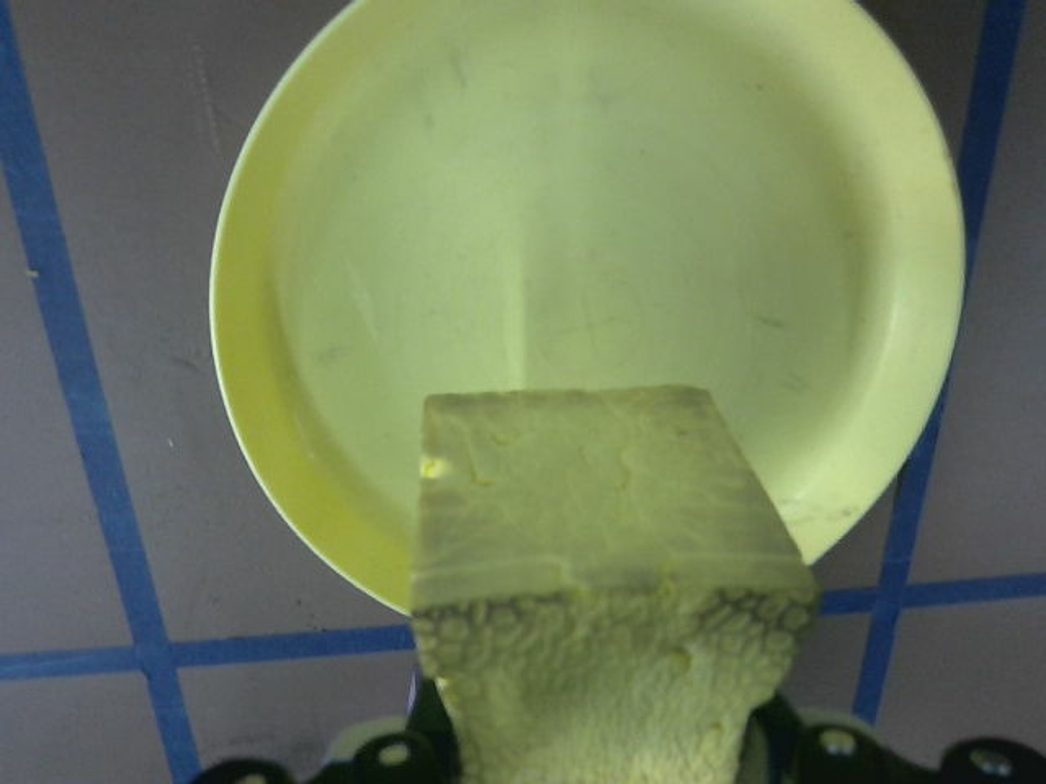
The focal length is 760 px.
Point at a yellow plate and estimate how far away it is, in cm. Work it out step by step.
Position in the image: (517, 195)
Edges: (211, 304), (958, 304)
Apparent size = 958 − 211 = 747 px
Actual size ≈ 18.5 cm
Depth = focal length × actual size / apparent size = 760 × 18.5 / 747 = 18.8 cm
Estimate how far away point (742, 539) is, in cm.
11.8
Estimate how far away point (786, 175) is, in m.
0.19
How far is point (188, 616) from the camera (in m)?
0.23
